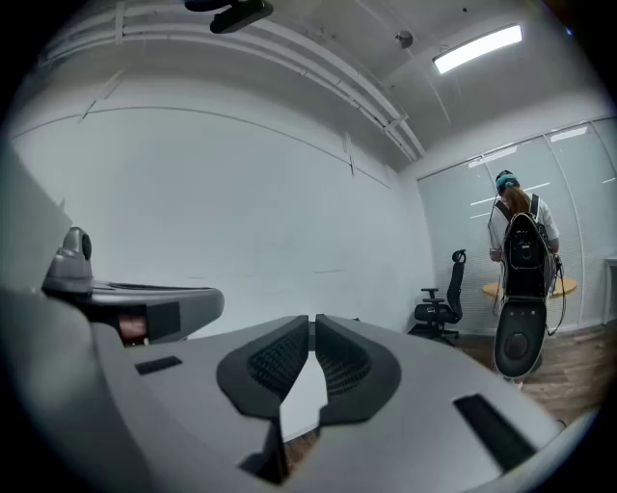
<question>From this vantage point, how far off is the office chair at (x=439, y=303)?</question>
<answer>The camera is 128 centimetres from the office chair at (x=439, y=303).</answer>
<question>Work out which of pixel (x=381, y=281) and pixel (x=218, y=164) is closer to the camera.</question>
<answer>Pixel (x=218, y=164) is closer.</answer>
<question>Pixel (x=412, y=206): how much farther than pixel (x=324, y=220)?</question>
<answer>It's 100 centimetres deeper.</answer>
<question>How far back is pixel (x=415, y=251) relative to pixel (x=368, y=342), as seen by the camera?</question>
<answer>Roughly 191 centimetres farther from the camera.</answer>
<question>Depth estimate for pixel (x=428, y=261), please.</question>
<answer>I'd say 182 centimetres.</answer>
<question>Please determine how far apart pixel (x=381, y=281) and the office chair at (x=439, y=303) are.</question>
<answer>I get 83 centimetres.</answer>
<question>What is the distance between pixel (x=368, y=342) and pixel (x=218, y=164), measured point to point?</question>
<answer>95 centimetres or so.</answer>
